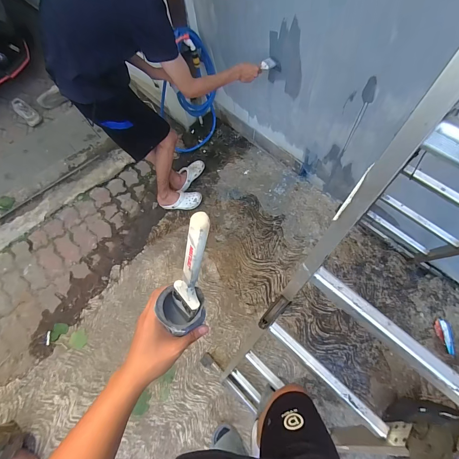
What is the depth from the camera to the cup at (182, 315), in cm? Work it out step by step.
Opposite edges: (154, 310), (205, 310)
Real size parallel to the image plane ≈ 7.8 cm
Size in the image = 205 - 154 = 51 px
Focal length ≈ 280 px
Depth = focal length · real size / size in the image = 280 · 7.8 / 51 = 42.8 cm
